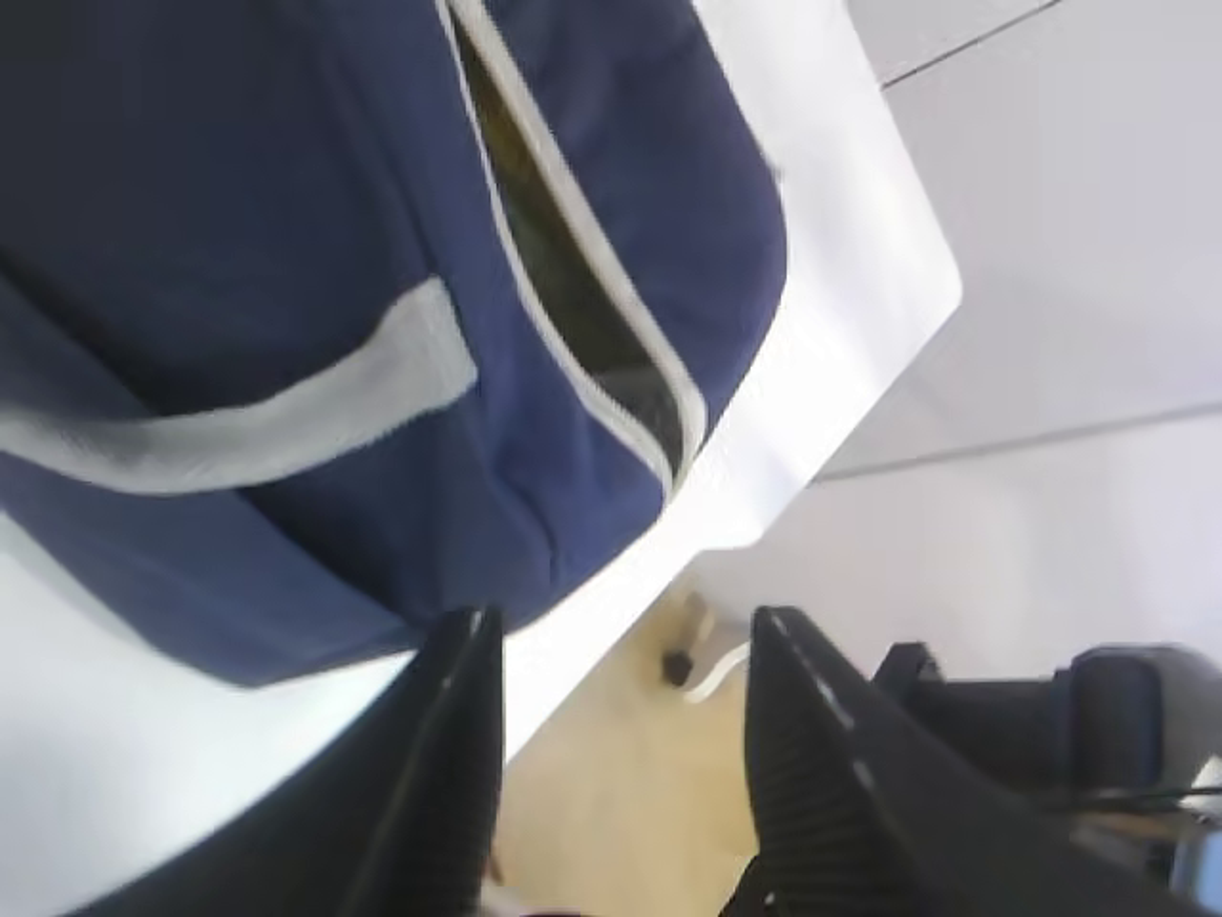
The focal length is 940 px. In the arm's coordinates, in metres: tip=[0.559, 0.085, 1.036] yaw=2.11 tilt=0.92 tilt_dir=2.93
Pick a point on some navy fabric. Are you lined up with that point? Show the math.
Navy fabric: pixel (260, 253)
Where the gripper would land if lowered vertically: (90, 680)
Offset right in the picture ~ -0.025 m (as if seen from straight overhead; perspective puts the point's pixel right of the landing spot)
Offset up in the picture ~ 0.080 m
Picture right, in the arm's axes = (cos(yaw), sin(yaw)) = (cos(2.11), sin(2.11)) = (-0.513, 0.858)
Picture up, in the arm's axes = (-sin(yaw), cos(yaw)) = (-0.858, -0.513)
Move = offset right * picture right + offset up * picture up = -0.025 * (-0.513, 0.858) + 0.080 * (-0.858, -0.513) = (-0.056, -0.062) m
Goal = tip + move = (0.559, 0.085) + (-0.056, -0.062) = (0.503, 0.023) m
Distance to move = sqrt((-0.056)**2 + (-0.062)**2) = 0.084 m
Lined up (within 0.02 m)? 0.084 >= 0.02, so no
